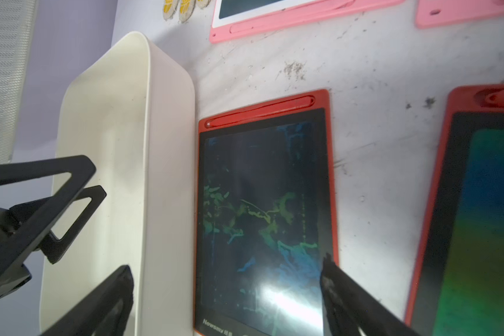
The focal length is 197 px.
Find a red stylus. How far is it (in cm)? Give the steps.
Location: (259, 111)
Edge pixels: (204, 123), (315, 98)
Size in pixels = sqrt((315 - 204)^2 + (123 - 98)^2) = 114 px
Actual size: about 12.4 cm
Depth = focal length * actual size / size in pixels = 197 * 12.4 / 114 = 21.4 cm
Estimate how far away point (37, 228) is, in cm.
12.2
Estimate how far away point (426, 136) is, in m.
0.131
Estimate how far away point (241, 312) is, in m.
0.191
